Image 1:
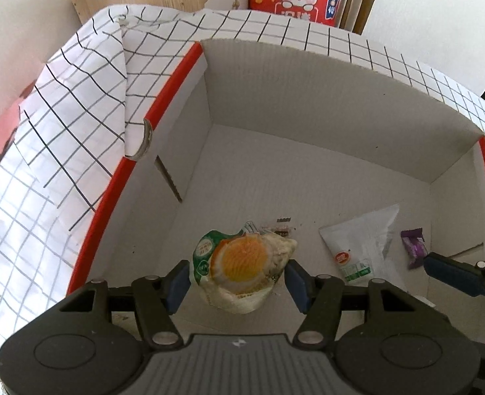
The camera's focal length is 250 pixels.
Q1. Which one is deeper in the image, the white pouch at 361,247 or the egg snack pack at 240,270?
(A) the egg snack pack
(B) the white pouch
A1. B

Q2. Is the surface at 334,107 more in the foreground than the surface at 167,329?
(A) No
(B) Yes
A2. A

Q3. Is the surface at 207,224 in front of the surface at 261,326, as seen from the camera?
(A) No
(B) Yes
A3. A

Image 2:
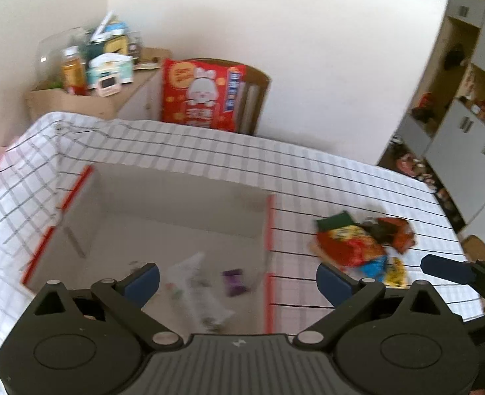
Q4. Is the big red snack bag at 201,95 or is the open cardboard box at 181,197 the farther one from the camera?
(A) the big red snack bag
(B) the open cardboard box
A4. A

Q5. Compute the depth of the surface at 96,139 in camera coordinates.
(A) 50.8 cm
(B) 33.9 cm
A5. A

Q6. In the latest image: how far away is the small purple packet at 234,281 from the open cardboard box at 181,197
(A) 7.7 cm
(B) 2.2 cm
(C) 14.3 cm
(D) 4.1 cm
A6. C

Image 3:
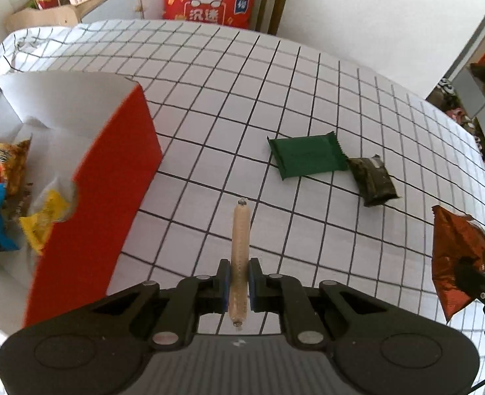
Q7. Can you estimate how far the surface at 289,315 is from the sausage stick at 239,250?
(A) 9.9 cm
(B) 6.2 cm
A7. B

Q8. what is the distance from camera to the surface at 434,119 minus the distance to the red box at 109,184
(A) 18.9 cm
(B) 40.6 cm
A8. A

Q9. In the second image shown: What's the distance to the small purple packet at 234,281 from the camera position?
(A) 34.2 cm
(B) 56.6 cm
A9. A

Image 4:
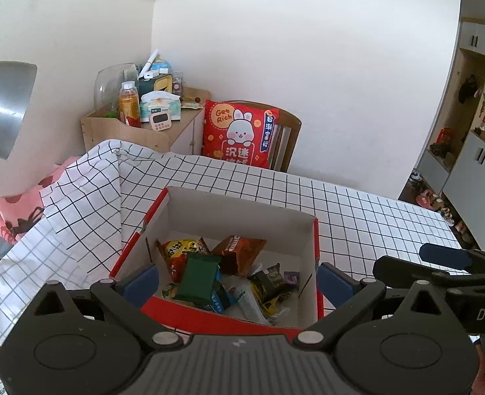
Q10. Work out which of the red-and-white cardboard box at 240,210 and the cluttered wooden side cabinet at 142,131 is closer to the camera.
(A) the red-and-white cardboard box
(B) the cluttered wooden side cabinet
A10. A

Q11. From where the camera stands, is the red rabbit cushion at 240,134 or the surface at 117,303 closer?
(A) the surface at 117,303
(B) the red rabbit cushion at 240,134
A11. A

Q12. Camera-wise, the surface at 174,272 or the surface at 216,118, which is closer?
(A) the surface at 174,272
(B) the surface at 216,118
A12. A

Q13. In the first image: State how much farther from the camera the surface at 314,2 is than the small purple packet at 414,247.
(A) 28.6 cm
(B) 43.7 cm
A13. B

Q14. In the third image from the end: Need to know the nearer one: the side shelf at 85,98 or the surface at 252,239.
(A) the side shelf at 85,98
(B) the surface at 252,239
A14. B

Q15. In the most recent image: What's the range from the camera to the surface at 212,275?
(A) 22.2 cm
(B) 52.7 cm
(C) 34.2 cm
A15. C

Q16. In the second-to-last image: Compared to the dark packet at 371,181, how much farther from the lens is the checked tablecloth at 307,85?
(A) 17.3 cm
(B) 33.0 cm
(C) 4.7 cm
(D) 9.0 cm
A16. D

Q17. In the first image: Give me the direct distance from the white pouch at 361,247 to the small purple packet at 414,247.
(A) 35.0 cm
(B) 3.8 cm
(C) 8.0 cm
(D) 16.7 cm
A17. C

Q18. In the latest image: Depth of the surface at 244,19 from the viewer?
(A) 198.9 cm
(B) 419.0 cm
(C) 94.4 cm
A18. C

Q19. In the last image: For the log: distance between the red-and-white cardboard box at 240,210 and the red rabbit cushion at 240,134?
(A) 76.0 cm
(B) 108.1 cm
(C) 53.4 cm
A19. A

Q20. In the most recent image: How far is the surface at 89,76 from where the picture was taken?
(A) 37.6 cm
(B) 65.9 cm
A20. B

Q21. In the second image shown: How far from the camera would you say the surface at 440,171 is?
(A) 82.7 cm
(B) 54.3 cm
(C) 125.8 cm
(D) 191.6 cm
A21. D

